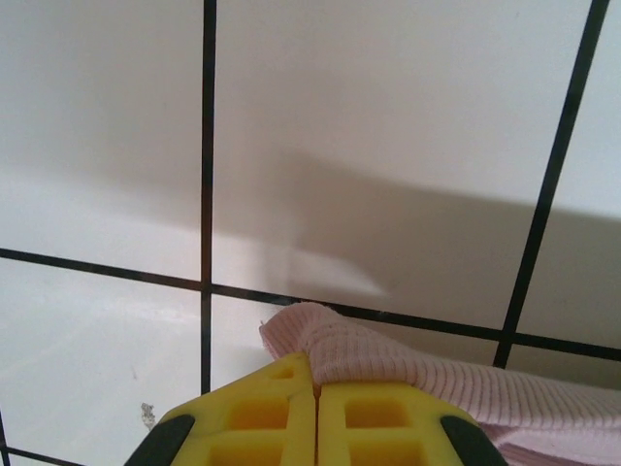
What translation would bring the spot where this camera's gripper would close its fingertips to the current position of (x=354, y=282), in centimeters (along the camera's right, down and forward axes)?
(1.3, -1.9, 2.9)

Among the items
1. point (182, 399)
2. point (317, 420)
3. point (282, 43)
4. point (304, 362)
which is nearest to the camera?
point (317, 420)

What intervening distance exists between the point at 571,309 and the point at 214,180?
11.5cm

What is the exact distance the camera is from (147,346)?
0.15 m

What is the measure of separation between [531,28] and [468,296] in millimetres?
75

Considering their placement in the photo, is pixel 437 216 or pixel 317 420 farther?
pixel 437 216

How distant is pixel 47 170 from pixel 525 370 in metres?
0.17

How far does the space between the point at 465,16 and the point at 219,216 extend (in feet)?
0.29

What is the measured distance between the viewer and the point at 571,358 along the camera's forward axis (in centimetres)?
11.7

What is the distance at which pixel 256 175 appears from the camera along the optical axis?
4.69 inches

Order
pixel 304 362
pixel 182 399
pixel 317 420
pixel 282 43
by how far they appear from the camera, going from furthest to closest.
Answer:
1. pixel 182 399
2. pixel 282 43
3. pixel 304 362
4. pixel 317 420

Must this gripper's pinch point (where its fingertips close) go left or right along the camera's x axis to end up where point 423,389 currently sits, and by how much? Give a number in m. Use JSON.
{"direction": "right", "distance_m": 0.022}

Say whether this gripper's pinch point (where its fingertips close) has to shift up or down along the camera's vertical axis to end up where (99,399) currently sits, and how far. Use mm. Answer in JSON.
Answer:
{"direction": "down", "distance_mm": 34}

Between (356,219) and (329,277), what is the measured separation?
0.02 metres

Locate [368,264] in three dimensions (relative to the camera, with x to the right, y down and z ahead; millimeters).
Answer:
(19, 9, 121)

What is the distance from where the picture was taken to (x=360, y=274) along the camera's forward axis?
0.12 m

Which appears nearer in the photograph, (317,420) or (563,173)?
(317,420)

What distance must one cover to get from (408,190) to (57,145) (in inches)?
4.59

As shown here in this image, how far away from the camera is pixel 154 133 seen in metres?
0.12

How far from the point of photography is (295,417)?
0.211 feet

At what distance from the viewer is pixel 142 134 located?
0.401ft

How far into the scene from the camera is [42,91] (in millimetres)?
124

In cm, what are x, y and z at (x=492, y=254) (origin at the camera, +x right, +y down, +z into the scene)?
(5.4, 0.6, 11.3)

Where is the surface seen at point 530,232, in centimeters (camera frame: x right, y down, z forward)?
(6.3, -0.1, 10.9)

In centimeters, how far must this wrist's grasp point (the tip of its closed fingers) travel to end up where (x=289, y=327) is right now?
1.5

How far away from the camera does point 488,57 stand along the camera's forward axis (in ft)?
0.33

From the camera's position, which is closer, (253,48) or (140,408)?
(253,48)
